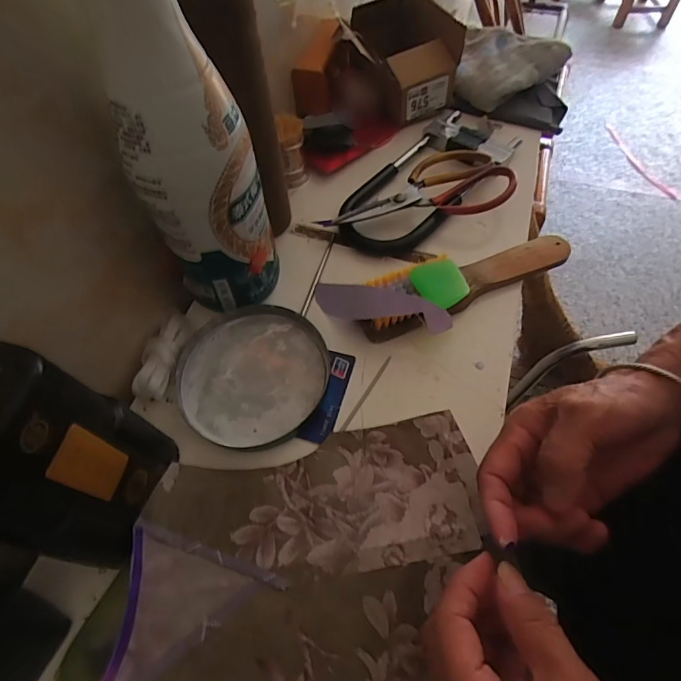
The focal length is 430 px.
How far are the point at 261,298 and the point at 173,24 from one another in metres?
0.21

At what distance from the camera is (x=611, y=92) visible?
202.3cm

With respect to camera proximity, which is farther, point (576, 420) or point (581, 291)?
point (581, 291)

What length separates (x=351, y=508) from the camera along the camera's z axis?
314mm

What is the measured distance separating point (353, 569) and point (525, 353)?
1045 mm

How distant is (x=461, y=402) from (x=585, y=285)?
1350 mm

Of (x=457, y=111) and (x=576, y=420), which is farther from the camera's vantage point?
(x=457, y=111)

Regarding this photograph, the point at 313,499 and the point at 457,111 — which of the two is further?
the point at 457,111

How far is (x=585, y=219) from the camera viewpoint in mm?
1630

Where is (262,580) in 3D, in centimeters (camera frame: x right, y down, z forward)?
(-5.0, 15.4, 28.0)

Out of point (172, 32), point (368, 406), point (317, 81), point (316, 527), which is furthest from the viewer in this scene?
point (317, 81)

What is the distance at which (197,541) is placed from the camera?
29.4cm

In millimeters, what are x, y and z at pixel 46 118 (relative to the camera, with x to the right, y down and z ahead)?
(-177, -134, 264)

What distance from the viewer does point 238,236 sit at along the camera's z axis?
0.34 m

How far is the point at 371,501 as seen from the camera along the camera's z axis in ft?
1.05

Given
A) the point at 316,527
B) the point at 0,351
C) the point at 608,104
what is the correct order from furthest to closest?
the point at 608,104 > the point at 316,527 > the point at 0,351

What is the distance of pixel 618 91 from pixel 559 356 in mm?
2054

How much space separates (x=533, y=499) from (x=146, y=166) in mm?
325

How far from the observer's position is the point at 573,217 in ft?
5.38

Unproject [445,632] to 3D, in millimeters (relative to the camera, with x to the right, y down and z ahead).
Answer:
(53, 148, 220)

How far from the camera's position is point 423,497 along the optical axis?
0.33m

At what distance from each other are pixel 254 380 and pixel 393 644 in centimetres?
21.6

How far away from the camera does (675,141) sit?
1814mm
